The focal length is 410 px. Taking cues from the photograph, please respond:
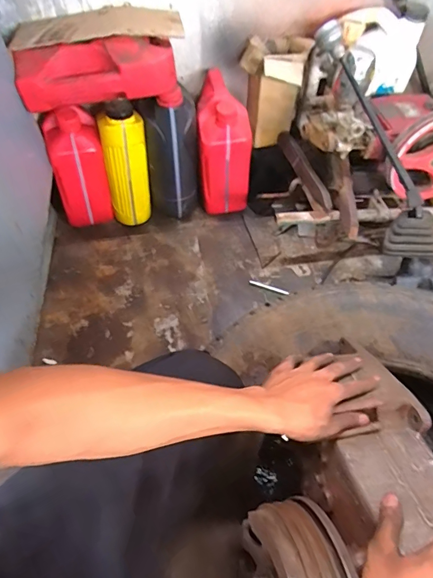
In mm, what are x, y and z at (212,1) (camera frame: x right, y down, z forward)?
(-8, -586, 855)

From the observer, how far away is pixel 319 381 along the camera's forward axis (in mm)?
483

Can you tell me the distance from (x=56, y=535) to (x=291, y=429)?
245mm

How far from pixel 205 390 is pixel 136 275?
1.980 feet

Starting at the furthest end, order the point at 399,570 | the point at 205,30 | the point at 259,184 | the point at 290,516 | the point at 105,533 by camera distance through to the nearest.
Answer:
the point at 259,184
the point at 205,30
the point at 290,516
the point at 105,533
the point at 399,570

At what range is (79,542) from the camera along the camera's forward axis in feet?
1.192

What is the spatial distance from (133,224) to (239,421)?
0.724 meters

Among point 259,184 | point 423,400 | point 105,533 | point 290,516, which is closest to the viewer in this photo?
point 105,533

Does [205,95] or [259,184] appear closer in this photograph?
[205,95]

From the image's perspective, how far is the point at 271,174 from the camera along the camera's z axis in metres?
1.060

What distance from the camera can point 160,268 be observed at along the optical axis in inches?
37.83

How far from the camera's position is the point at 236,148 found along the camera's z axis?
0.909m

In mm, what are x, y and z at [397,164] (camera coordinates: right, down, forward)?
(359, -247, 813)

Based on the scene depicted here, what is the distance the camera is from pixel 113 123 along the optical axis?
32.46 inches

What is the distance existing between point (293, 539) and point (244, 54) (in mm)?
921

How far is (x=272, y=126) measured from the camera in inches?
38.72

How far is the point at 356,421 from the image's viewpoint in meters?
0.480

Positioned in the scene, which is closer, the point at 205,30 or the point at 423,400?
the point at 423,400

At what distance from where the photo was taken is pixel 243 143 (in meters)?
0.904

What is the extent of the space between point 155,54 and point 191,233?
39.3 cm

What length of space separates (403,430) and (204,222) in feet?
2.291

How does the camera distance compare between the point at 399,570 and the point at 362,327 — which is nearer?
the point at 399,570

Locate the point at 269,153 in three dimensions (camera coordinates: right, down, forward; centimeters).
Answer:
(13.4, -33.9, 103.8)
